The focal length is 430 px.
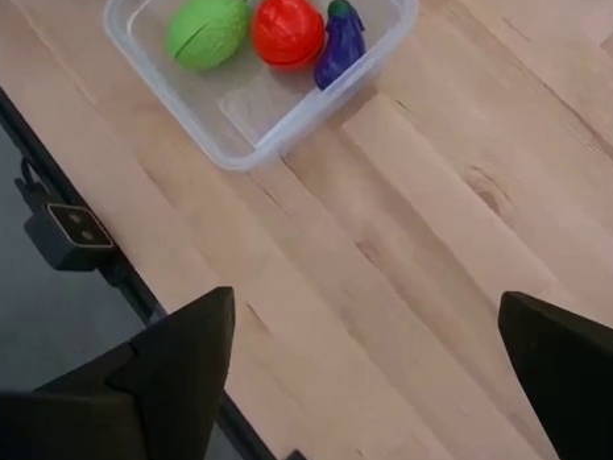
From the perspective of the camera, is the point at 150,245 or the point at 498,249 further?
the point at 150,245

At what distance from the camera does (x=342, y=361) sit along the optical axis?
1.034 feet

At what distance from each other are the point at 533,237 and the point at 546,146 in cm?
6.8

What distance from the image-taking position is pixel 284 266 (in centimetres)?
33.2

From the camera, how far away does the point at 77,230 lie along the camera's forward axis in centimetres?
32.5

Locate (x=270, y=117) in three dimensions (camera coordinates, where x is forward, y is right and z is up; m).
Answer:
(0.347, -0.028, 0.091)

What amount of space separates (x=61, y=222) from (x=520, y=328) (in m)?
0.320

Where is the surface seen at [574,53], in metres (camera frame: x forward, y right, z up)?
(0.307, 0.199, 0.131)

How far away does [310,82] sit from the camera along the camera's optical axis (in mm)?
343

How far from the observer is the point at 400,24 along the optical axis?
26.9cm

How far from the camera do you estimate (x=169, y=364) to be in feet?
0.227

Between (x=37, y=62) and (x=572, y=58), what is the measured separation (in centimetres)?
45.5

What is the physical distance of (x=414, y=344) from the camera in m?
0.306

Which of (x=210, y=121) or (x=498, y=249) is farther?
(x=210, y=121)

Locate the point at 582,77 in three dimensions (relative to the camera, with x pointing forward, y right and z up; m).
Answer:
(0.304, 0.203, 0.113)

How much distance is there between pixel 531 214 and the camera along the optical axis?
0.300 m

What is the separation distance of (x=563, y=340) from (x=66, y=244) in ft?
1.046

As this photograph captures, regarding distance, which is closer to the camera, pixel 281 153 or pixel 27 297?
pixel 281 153

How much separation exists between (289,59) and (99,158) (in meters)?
0.188

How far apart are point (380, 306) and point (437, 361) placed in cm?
5.6

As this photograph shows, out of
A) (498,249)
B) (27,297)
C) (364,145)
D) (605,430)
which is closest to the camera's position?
(605,430)

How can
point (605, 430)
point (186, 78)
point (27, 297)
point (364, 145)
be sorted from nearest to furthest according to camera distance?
point (605, 430), point (364, 145), point (186, 78), point (27, 297)

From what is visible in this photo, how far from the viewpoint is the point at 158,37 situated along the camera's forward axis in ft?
1.233
